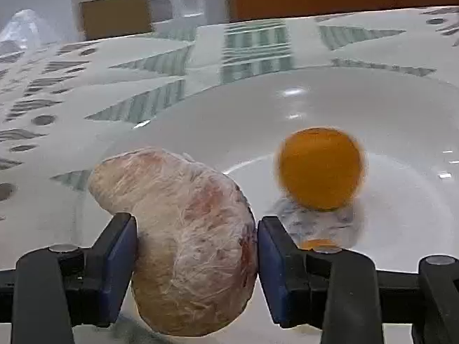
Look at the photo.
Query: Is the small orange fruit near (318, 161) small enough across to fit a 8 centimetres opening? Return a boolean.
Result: true
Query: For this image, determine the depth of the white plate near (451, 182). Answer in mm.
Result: 229
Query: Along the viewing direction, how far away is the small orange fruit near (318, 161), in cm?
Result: 23.7
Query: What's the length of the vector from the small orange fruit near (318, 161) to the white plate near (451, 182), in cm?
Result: 6.7
